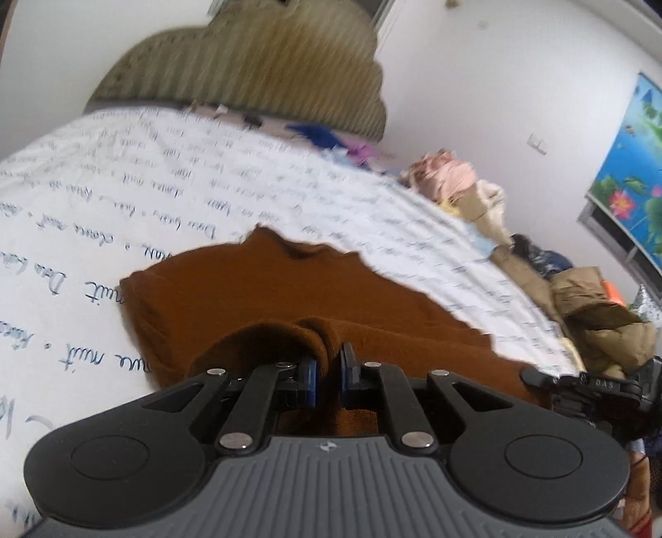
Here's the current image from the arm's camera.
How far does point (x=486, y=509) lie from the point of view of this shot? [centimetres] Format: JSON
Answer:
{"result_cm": 3.7}
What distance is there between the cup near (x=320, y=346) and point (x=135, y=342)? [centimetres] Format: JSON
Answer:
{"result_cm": null}
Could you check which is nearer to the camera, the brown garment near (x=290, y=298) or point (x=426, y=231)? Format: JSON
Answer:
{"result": "brown garment near (x=290, y=298)"}
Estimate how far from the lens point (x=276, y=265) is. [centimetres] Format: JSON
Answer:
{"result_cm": 35.6}
